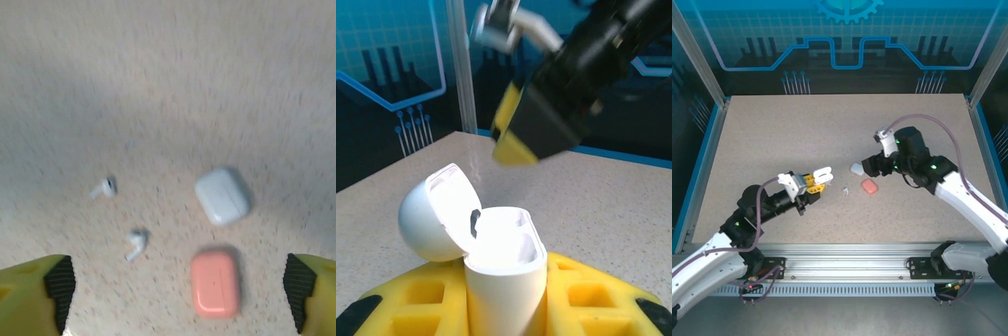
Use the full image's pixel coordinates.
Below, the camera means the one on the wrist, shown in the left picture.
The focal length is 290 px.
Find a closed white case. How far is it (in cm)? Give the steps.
Position in the image: (221, 196)
Endpoints: (211, 170), (237, 219)
Apparent size = √((237 − 211)² + (219 − 170)²) = 55 px
Real size ≈ 5.8 cm
Distance from the camera = focal length × real size / apparent size = 290 × 5.8 / 55 = 30.6 cm
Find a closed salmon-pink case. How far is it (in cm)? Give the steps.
Position in the image: (216, 283)
Endpoints: (213, 251), (217, 317)
Apparent size = √((217 − 213)² + (317 − 251)²) = 66 px
Real size ≈ 5.8 cm
Distance from the camera = focal length × real size / apparent size = 290 × 5.8 / 66 = 25.5 cm
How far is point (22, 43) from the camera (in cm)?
47.1
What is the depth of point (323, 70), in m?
0.355
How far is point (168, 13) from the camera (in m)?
0.439
